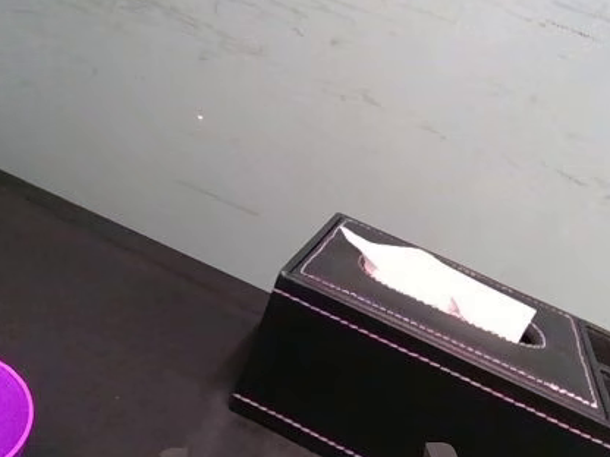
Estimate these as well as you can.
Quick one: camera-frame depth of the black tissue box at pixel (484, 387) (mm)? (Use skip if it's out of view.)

279 mm.

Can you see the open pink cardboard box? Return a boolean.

False

